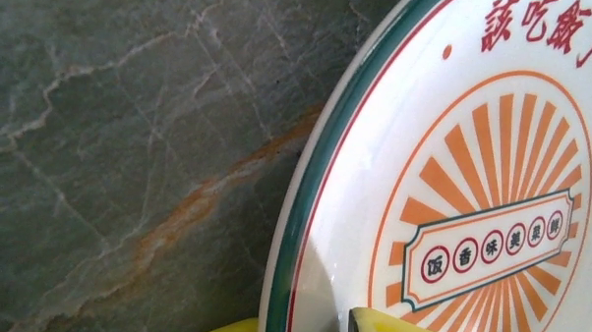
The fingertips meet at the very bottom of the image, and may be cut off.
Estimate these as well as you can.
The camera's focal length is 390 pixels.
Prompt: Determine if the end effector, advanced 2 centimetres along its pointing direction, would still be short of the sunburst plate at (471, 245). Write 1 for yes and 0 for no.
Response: 1

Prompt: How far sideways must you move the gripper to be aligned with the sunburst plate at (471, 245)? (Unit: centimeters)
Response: right 4.8 centimetres

